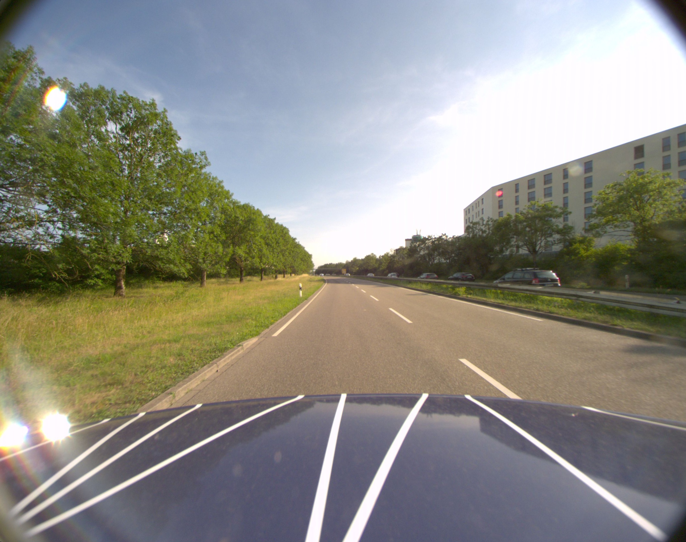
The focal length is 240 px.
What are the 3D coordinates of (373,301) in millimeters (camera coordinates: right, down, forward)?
(1706, 1585, 14051)

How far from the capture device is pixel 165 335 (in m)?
7.01

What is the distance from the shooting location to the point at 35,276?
17.2m

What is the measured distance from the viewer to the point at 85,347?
6000 millimetres

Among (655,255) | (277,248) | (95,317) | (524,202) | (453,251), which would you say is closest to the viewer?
(95,317)

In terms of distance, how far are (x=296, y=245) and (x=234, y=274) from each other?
16618mm

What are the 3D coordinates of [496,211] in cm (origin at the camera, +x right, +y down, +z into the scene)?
(3872, -1592, 6134)

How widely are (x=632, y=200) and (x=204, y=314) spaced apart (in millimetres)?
29010

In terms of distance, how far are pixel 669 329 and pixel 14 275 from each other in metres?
31.1

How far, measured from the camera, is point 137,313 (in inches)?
364

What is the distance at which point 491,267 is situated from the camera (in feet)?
132

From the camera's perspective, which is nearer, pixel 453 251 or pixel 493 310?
pixel 493 310

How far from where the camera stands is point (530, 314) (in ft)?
26.5

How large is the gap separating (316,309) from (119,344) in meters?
6.97

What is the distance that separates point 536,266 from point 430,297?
2351 centimetres

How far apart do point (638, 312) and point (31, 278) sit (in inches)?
1239

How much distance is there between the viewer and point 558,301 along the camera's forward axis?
8.84 m

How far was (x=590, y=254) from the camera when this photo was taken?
23472mm

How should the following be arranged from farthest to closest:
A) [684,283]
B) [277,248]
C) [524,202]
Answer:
1. [524,202]
2. [277,248]
3. [684,283]

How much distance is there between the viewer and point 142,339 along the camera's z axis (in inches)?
259

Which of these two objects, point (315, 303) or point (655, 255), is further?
point (655, 255)

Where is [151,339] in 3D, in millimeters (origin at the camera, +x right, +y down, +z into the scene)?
(-5180, 1779, 6480)

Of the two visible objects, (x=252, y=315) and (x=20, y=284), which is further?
(x=20, y=284)
